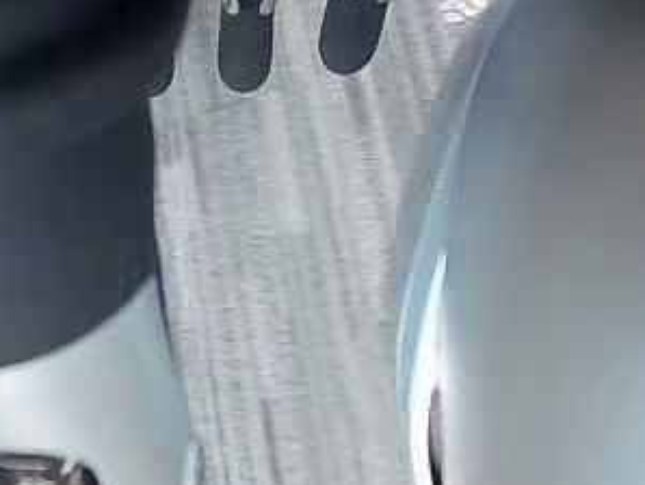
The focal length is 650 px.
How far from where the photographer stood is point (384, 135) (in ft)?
2.003

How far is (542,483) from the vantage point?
11.7 centimetres

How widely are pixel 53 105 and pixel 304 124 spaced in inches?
23.62

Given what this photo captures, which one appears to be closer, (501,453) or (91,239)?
(91,239)

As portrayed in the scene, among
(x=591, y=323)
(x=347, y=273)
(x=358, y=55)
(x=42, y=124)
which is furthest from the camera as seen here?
(x=347, y=273)

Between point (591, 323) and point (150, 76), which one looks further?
point (591, 323)

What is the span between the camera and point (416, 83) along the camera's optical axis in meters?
0.612

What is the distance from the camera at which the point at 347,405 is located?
57.6 centimetres

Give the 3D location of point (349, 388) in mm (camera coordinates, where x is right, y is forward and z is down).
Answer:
(19, 578, 123)

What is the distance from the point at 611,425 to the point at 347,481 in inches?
19.40

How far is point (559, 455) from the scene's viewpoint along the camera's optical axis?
11.2 centimetres

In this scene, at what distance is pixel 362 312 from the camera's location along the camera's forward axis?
0.587 m

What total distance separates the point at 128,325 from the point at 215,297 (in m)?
0.576

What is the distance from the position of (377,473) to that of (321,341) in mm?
114

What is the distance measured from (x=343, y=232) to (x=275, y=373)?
139 mm

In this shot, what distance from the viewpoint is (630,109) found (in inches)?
2.94

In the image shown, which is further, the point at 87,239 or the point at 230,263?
the point at 230,263

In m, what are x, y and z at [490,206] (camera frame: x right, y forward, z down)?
(0.021, 0.093, -0.005)

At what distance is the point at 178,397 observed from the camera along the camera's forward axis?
0.068 metres

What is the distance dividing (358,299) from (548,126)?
1.674ft

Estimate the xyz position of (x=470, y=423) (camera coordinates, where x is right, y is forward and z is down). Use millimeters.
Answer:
(26, 133, 33)

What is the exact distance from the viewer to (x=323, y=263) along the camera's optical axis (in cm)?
60.5

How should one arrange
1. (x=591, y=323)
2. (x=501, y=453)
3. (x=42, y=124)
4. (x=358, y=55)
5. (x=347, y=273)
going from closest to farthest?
(x=42, y=124) < (x=591, y=323) < (x=501, y=453) < (x=358, y=55) < (x=347, y=273)
